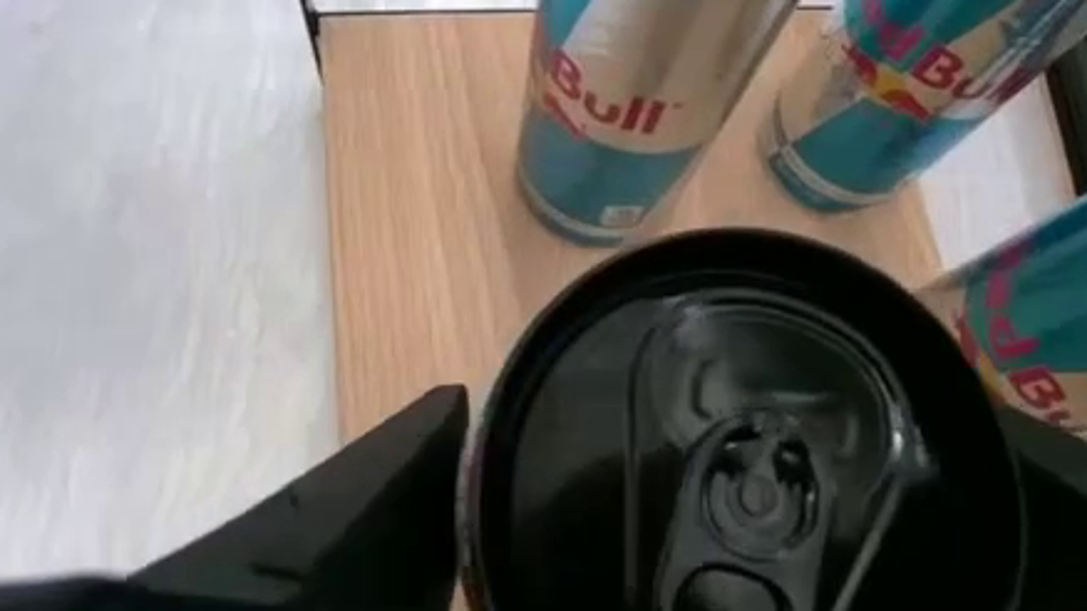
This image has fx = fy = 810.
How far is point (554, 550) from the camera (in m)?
0.084
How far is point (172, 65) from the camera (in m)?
0.296
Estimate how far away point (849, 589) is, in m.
0.081
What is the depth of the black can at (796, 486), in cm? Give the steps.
Actual size ~ 5.7 cm
Edge pixels: (460, 489), (1015, 485)
Size in the image = sqrt((1015 - 460)**2 + (489 - 485)**2) = 555 px
Distance = focal length * actual size / size in the image = 810 * 5.7 / 555 = 8.3 cm
